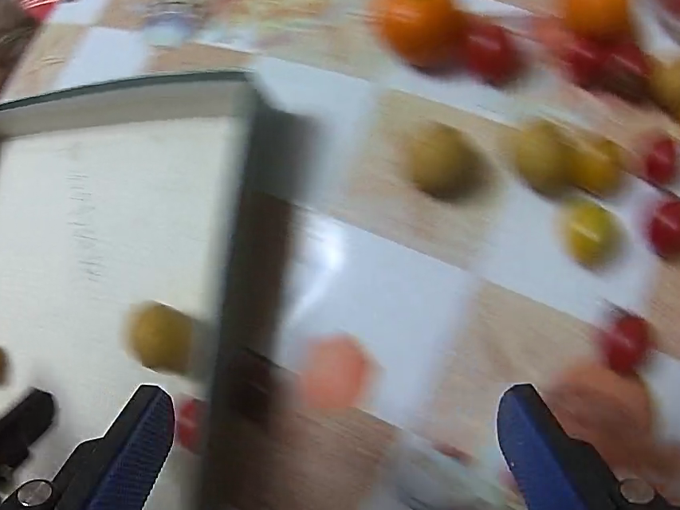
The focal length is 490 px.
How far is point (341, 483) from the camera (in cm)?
17.8
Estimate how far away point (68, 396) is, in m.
0.208
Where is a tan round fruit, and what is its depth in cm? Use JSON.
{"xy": [441, 156], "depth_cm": 17.1}
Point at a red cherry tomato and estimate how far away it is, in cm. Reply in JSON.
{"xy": [494, 59], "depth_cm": 17.9}
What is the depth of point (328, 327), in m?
0.191
